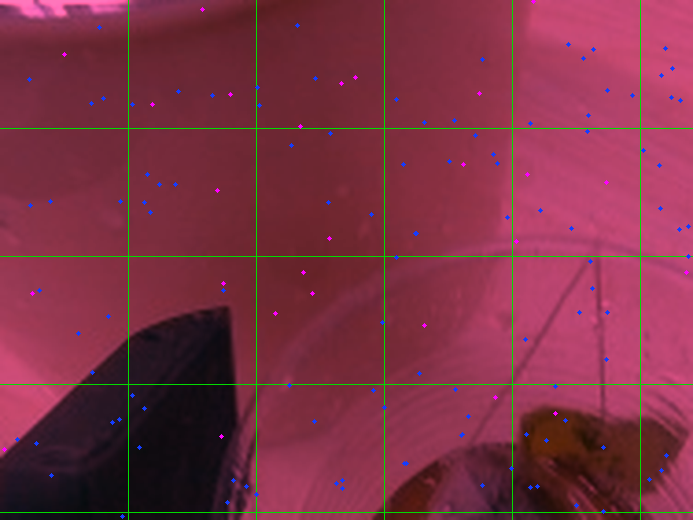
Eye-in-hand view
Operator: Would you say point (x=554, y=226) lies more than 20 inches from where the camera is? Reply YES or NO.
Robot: NO.
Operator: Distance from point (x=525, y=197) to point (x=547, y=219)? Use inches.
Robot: 0.4
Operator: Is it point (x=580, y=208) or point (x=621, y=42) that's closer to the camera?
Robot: point (x=580, y=208)
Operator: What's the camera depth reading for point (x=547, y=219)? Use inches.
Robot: 8.7
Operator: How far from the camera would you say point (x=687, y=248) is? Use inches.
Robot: 8.2
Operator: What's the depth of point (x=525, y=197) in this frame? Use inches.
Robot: 8.9
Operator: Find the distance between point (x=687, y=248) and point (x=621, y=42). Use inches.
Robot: 3.3
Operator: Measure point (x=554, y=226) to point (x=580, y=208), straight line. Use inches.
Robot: 0.4
